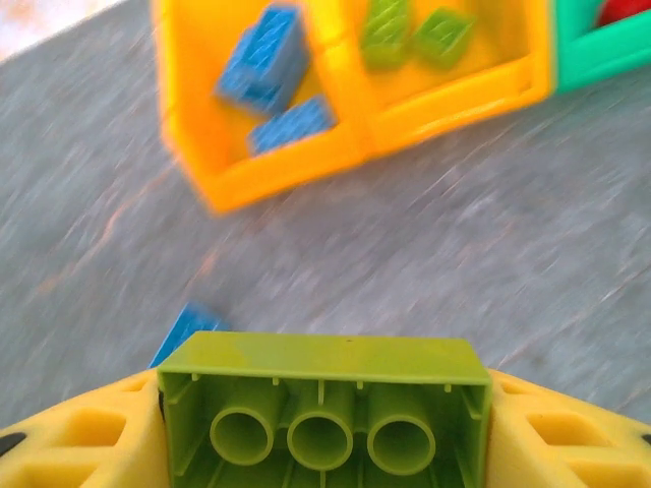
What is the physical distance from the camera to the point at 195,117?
287 millimetres

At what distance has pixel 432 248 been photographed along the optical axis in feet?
0.886

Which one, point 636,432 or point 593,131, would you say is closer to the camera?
point 636,432

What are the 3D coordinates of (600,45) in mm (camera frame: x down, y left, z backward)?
(-115, -160, -233)

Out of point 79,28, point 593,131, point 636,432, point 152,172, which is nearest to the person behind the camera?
point 636,432

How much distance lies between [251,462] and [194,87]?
285 millimetres

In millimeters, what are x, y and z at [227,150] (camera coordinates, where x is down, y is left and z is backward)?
(-72, 82, -317)

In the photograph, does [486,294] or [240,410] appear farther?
[486,294]

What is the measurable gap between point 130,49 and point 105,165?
0.137 meters

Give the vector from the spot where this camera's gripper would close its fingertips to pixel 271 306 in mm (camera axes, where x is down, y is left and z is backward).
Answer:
(13, 43, -197)

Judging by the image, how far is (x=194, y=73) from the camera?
0.305 meters

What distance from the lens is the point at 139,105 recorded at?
39.1 cm

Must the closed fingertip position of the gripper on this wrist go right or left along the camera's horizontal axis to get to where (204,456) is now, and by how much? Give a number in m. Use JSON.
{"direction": "left", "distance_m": 0.028}

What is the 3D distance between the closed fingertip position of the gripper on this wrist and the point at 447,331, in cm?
17.7

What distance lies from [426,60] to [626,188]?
166 millimetres

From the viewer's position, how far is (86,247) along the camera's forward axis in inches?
14.04

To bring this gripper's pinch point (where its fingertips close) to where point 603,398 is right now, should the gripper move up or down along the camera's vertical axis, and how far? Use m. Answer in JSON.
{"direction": "down", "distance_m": 0.053}

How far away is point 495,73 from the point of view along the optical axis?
245 mm

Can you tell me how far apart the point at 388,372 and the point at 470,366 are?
0.056 feet

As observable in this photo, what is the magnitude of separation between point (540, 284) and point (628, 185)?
0.274ft

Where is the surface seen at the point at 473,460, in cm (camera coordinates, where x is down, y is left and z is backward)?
(4.3, -2.8, -7.7)

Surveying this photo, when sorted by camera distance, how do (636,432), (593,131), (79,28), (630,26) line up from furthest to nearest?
1. (79,28)
2. (593,131)
3. (630,26)
4. (636,432)

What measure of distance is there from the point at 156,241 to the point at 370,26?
0.248 metres

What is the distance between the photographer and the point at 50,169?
40.0cm

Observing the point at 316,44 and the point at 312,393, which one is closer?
the point at 312,393

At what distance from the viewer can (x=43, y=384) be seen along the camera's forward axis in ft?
1.072

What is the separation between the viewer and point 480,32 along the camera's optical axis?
0.984ft
